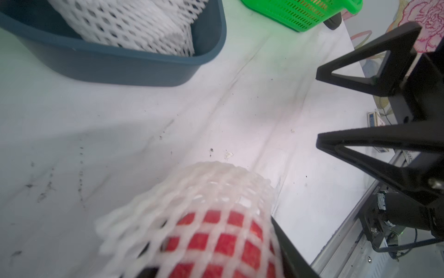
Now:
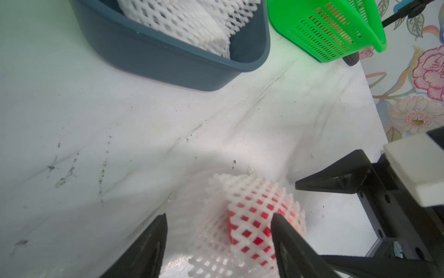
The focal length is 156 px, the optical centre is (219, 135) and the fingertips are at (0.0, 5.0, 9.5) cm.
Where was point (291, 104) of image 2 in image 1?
[267, 83]
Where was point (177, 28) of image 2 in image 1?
[123, 33]
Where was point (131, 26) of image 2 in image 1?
[66, 43]
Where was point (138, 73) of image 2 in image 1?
[98, 81]
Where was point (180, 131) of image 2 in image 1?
[151, 130]
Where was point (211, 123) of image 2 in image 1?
[183, 116]
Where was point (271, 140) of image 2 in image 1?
[248, 122]
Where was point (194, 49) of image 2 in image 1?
[140, 53]
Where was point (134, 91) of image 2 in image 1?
[98, 99]
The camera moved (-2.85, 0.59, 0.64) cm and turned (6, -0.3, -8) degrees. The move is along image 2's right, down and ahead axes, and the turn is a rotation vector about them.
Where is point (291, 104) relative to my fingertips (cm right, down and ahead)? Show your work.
Match in image 1: (267, 83)
Lens distortion: small
Corrected for the turn = (267, 83) rotated by (-6, 0.3, 8) degrees = (272, 107)
Parallax in x = 272 - 291 = -19 px
Pixels from centre = 272 - 219 = 53 px
Depth = (focal length * move right - pixels from centre * move ahead) / parallax = (156 * (-2.85) - 53 * 0.64) / (-19) = (-444.6 - 33.92) / (-19) = -478.52 / (-19) = 25.2 cm
Right of the camera: about 11.6 cm
Down from the camera: about -4.6 cm
From the fingertips = (right, down, depth) - fingertips = (11.6, -4.6, 25.2) - (0.0, 5.0, 9.5) = (11.6, -9.6, 15.7) cm
Between the fingers? no
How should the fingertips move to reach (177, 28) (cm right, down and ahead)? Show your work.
Match in image 1: (123, 33)
Lens distortion: small
Corrected for the turn = (123, 33) rotated by (-6, 0.3, 8) degrees = (143, 44)
Parallax in x = 143 - 177 = -34 px
Pixels from centre = 143 - 219 = -76 px
Depth = (focal length * move right - pixels from centre * move ahead) / parallax = (156 * (-2.85) - (-76) * 0.64) / (-34) = (-444.6 - (-48.64)) / (-34) = -395.96 / (-34) = 11.6 cm
Right of the camera: about -3.2 cm
Down from the camera: about -7.4 cm
From the fingertips = (right, down, depth) - fingertips = (-3.2, -7.4, 11.6) - (0.0, 5.0, 9.5) = (-3.2, -12.4, 2.1) cm
Between the fingers? no
